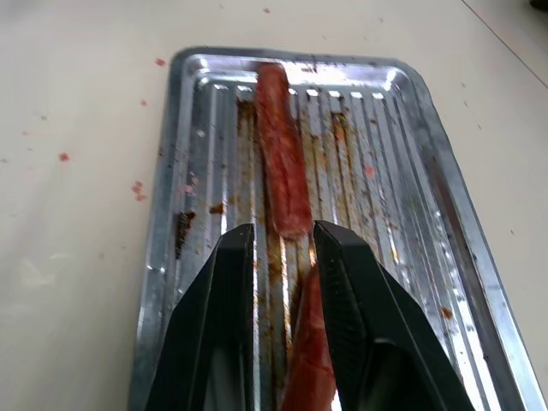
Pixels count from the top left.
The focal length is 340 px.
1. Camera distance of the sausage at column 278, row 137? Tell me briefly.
The sausage at column 278, row 137 is at a depth of 15.4cm.
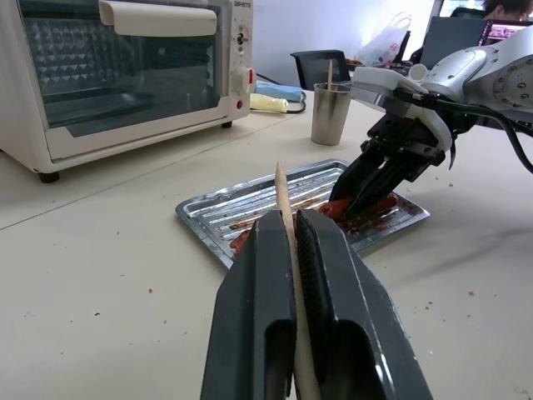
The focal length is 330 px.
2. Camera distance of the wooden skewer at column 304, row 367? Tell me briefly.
The wooden skewer at column 304, row 367 is at a depth of 6.5cm.
